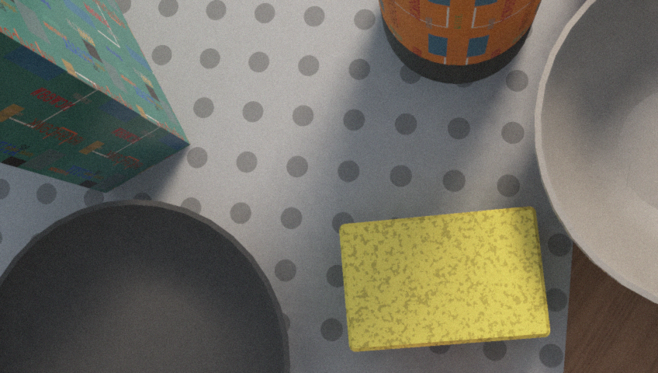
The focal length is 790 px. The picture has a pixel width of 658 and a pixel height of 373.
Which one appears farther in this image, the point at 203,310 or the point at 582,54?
the point at 203,310

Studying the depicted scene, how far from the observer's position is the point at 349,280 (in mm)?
420

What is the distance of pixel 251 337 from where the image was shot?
0.447 m

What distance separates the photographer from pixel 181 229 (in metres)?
0.446

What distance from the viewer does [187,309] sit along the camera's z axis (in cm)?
46.3

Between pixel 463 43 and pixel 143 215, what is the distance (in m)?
0.198

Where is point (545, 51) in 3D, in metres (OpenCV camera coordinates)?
(0.126, -0.078, 0.459)

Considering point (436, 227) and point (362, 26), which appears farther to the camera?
point (362, 26)

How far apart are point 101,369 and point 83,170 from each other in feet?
0.400

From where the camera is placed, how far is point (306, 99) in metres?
0.474

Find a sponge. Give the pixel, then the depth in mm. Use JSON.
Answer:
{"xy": [444, 280], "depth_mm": 414}

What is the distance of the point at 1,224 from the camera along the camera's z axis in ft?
1.603

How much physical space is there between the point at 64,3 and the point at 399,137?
19.8cm

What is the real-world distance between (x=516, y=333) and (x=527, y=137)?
0.380 ft

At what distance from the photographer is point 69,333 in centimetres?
46.6

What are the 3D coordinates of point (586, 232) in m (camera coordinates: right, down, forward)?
(0.133, 0.024, 0.409)

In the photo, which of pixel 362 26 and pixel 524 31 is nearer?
pixel 524 31

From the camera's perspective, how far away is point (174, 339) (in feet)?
1.515
